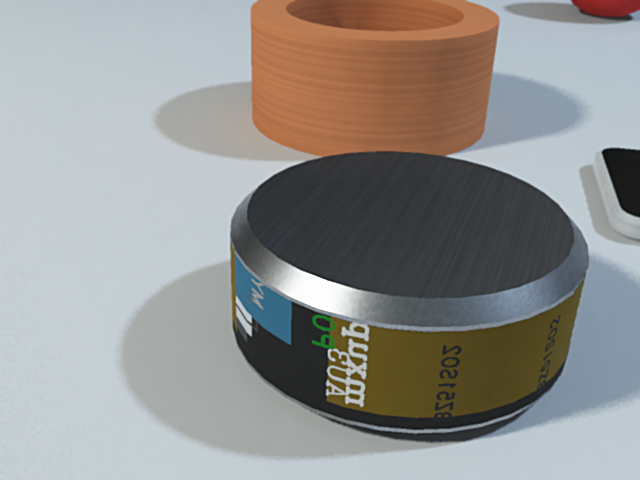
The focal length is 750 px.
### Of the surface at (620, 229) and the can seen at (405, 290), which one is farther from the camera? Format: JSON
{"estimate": "surface at (620, 229)"}

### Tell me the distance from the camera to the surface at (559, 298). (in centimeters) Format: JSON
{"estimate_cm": 15.5}

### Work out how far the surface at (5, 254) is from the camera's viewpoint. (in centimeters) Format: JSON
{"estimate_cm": 22.5}

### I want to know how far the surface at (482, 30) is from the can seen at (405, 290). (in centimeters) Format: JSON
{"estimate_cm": 17.8}

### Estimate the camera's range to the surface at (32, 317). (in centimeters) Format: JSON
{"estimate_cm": 19.7}

